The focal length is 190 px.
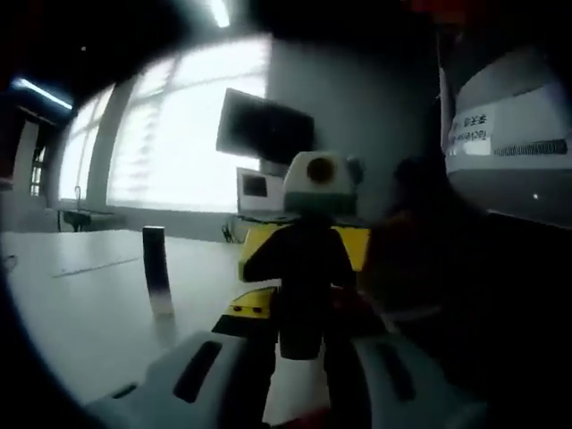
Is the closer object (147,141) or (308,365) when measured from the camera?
(308,365)

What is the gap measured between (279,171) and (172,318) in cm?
115.2

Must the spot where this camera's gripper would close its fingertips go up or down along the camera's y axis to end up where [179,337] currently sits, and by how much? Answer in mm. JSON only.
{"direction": "down", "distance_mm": 107}

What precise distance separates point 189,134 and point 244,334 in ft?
5.479

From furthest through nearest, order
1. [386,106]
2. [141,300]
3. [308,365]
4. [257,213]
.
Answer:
[386,106], [257,213], [141,300], [308,365]

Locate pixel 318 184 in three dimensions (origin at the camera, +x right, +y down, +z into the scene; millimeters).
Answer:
(26, -23, 185)

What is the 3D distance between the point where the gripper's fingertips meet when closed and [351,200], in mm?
99

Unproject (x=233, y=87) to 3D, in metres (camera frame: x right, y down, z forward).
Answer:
(-0.512, -1.049, 1.348)

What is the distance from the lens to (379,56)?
1.277 meters

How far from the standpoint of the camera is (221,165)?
52.06 inches

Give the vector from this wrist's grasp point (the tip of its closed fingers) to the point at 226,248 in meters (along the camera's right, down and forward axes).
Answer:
(-0.264, 0.111, 0.596)

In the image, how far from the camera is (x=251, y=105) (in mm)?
928

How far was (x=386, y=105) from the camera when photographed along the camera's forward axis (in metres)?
1.247

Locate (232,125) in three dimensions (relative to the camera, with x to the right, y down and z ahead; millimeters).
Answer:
(-308, -425, 880)

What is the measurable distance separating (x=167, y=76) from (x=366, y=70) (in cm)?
208.6

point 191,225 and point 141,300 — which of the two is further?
point 191,225

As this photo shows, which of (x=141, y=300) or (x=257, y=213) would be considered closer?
(x=141, y=300)

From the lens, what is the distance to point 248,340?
6.2 cm

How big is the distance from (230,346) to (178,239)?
2.895 feet

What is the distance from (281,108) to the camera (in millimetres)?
1042

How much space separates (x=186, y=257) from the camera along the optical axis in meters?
0.506

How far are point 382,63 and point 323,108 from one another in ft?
2.963

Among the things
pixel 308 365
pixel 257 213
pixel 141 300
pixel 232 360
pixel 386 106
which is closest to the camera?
pixel 232 360

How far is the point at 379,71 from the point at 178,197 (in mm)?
2074

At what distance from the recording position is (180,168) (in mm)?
1329

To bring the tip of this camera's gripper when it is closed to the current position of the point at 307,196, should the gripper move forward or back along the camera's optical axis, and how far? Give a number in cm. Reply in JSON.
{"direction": "forward", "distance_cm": 6.2}

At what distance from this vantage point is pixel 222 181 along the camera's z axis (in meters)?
1.316
